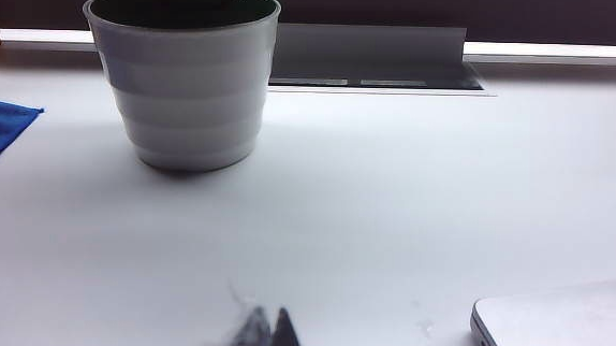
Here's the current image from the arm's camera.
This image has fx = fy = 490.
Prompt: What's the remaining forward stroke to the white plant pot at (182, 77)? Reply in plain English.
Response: Something like 28.4 cm.

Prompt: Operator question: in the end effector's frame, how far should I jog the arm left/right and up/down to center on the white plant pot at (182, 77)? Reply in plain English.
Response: The gripper should go 9.6 cm left and 6.6 cm down.

